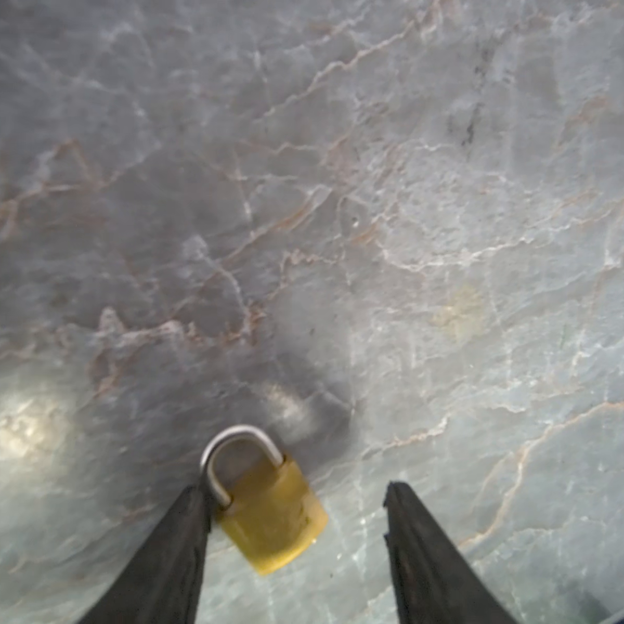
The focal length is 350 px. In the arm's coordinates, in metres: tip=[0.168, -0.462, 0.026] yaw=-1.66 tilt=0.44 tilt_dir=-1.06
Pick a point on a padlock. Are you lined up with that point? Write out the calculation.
Padlock: pixel (271, 518)
Where the gripper would land: (284, 504)
Gap right in the image ≈ -0.004 m
Gap up in the image ≈ -0.003 m
Image right, in the arm's axes = (cos(yaw), sin(yaw)) = (cos(-1.66), sin(-1.66)) = (-0.089, -0.996)
Image up, in the arm's axes = (-sin(yaw), cos(yaw)) = (0.996, -0.089)
Move = gap right × image right + gap up × image up = -0.004 × (-0.089, -0.996) + (-0.003) × (0.996, -0.089) = (-0.003, 0.004) m
New position = tip + move = (0.168, -0.462) + (-0.003, 0.004) = (0.165, -0.458) m
Distance to move = √((-0.003)² + 0.004²) = 0.005 m
Lined up (within 0.02 m)? 0.005 < 0.02, so yes
